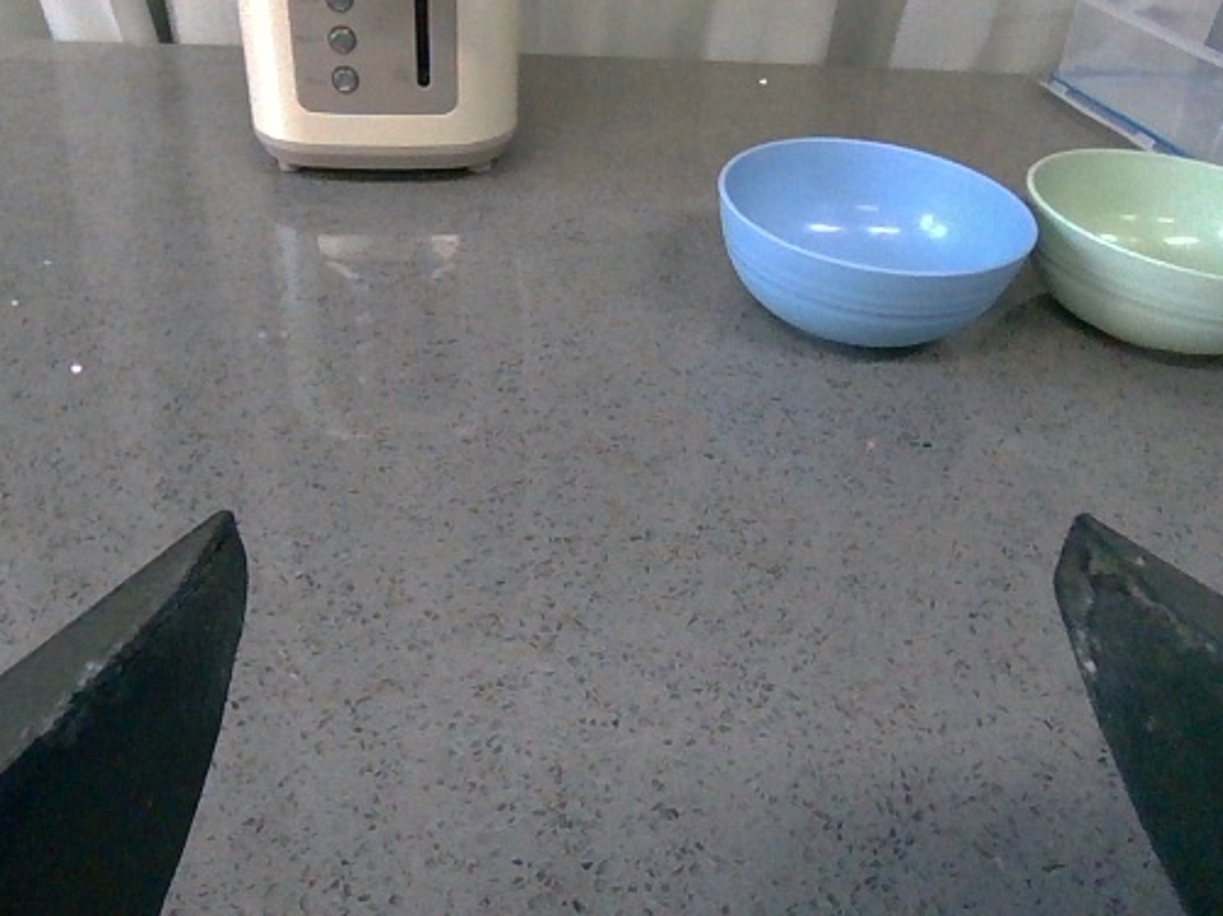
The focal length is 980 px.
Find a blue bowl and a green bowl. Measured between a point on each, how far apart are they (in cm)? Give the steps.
Blue bowl: pixel (870, 243), depth ≈ 47.4 cm
Green bowl: pixel (1163, 218), depth ≈ 48.3 cm
Difference in the image plane ≈ 15.1 cm
Depth difference = 48.3 − 47.4 = 0.9 cm
Distance = √(difference in the image plane² + depth difference²) = √(15.1² + 0.9²) = 15.1 cm
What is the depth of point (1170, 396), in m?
0.407
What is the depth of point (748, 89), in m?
0.726
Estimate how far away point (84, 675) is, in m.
0.073
